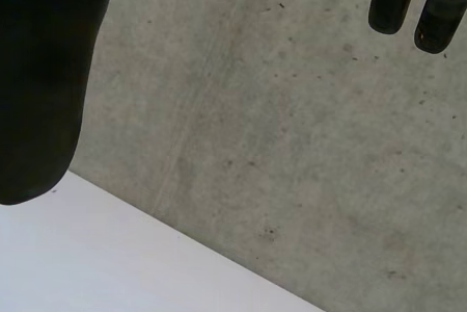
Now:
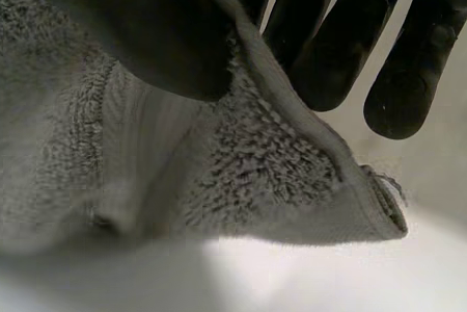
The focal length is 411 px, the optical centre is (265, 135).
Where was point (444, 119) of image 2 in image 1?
[336, 215]
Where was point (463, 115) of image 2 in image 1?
[352, 214]
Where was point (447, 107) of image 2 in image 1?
[339, 206]
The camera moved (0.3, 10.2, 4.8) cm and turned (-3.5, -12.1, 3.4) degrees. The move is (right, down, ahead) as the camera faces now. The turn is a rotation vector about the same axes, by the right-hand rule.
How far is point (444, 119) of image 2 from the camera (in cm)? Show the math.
Same point in image 1: (336, 215)
Lens distortion: small
Corrected for the turn = (336, 215) rotated by (3.5, 12.1, -3.4) degrees = (433, 186)
Disparity in y = 186 - 119 = 67 px
Pixels from centre = 186 - 135 = 51 px
Depth = (focal length · move down - pixels from centre · move ahead) / disparity = (411 · 10.2 - 51 · 4.8) / 67 = (4192.2 - 244.8) / 67 = 3947.4 / 67 = 58.9 cm
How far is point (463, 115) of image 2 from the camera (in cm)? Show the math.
Same point in image 1: (352, 214)
Lens distortion: small
Corrected for the turn = (352, 214) rotated by (3.5, 12.1, -3.4) degrees = (451, 185)
Disparity in y = 185 - 115 = 70 px
Pixels from centre = 185 - 135 = 50 px
Depth = (focal length · move down - pixels from centre · move ahead) / disparity = (411 · 10.2 - 50 · 4.8) / 70 = (4192.2 - 240) / 70 = 3952.2 / 70 = 56.5 cm
